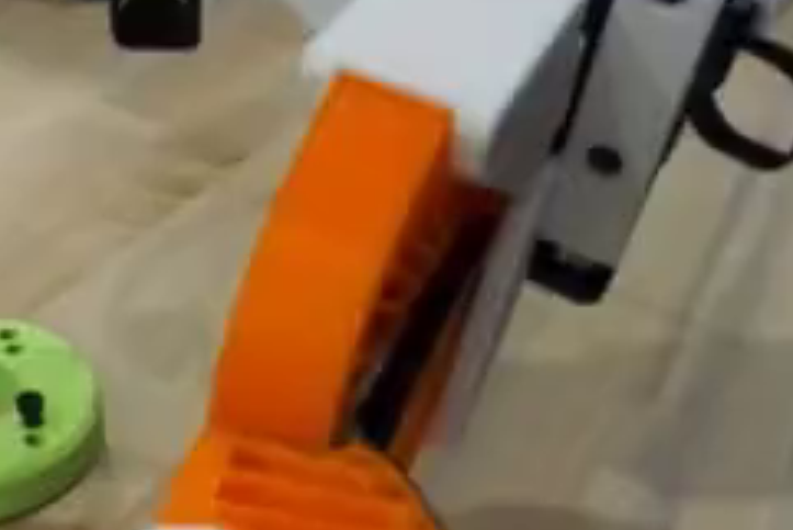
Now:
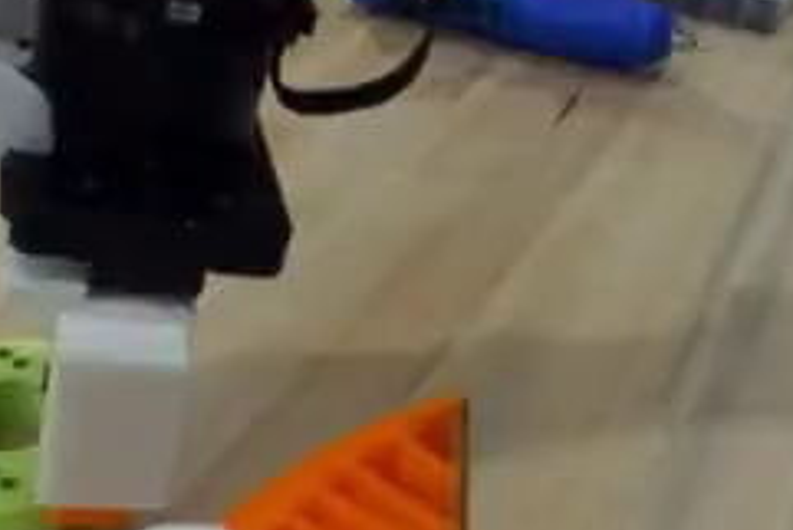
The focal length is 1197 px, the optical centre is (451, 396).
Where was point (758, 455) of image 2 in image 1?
[739, 454]
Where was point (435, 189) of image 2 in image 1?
hidden
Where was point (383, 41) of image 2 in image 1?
hidden
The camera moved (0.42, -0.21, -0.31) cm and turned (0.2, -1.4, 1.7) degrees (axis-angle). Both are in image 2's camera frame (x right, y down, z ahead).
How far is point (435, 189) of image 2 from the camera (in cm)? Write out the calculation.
In image 1: hidden, so can't triangulate
Depth by eye ≈ 58.9 cm
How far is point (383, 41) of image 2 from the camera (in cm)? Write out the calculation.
In image 1: hidden, so can't triangulate
Depth by eye ≈ 73.0 cm
